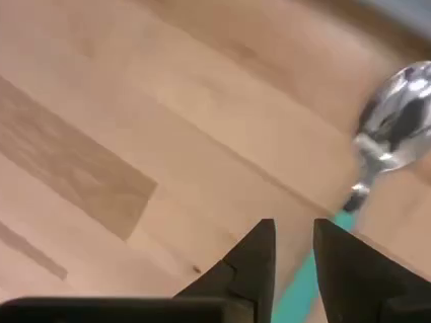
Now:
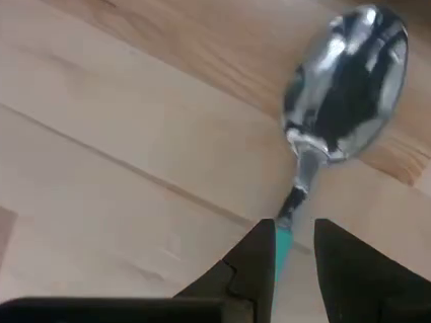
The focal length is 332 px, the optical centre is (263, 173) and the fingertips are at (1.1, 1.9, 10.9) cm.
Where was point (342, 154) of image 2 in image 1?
[396, 164]
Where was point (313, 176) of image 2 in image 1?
[373, 179]
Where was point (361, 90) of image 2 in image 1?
[415, 116]
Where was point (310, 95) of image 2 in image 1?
[377, 117]
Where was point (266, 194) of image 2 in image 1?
[337, 190]
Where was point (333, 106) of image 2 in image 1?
[393, 127]
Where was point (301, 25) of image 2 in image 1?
[374, 77]
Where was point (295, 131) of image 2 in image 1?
[363, 143]
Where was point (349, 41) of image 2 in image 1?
[407, 82]
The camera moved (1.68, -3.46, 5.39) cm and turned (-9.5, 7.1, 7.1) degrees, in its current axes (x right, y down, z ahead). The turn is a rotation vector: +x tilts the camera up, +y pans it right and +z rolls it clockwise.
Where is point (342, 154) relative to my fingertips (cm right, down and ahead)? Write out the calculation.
In image 1: (396, 164)
Lens distortion: small
With the camera's turn undone = (396, 164) rotated by (9.5, -7.1, -7.1) degrees = (347, 96)
Parallax in y = 96 - 154 = -58 px
Pixels from centre = 96 - 173 = -77 px
Depth = (focal length * move down - pixels from centre * move ahead) / parallax = (332 * (-3.46) - (-77) * 5.39) / (-58) = (-1148.72 - (-415.03)) / (-58) = -733.69 / (-58) = 12.6 cm
Right of the camera = (x - centre x) * depth / focal length = (342 - 263) * 12.6 / 332 = 3.0 cm
Down from the camera = (y - centre y) * depth / focal length = (154 - 173) * 12.6 / 332 = -0.7 cm
From the fingertips = (right, down, depth) - fingertips = (3.0, -0.7, 12.6) - (1.1, 1.9, 10.9) = (1.9, -2.6, 1.7) cm
Between the fingers? no
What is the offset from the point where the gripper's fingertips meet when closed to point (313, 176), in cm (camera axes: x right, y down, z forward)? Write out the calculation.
In image 1: (373, 179)
Lens distortion: small
With the camera's turn undone = (373, 179) rotated by (9.5, -7.1, -7.1) degrees = (327, 113)
Parallax in y = 113 - 176 = -63 px
Pixels from centre = 113 - 173 = -60 px
Depth = (focal length * move down - pixels from centre * move ahead) / parallax = (332 * (-3.46) - (-60) * 5.39) / (-63) = (-1148.72 - (-323.4)) / (-63) = -825.32 / (-63) = 13.1 cm
Right of the camera = (x - centre x) * depth / focal length = (313 - 263) * 13.1 / 332 = 2.0 cm
Down from the camera = (y - centre y) * depth / focal length = (176 - 173) * 13.1 / 332 = 0.1 cm
From the fingertips = (right, down, depth) - fingertips = (2.0, 0.1, 13.1) - (1.1, 1.9, 10.9) = (0.9, -1.8, 2.2) cm
Between the fingers? no
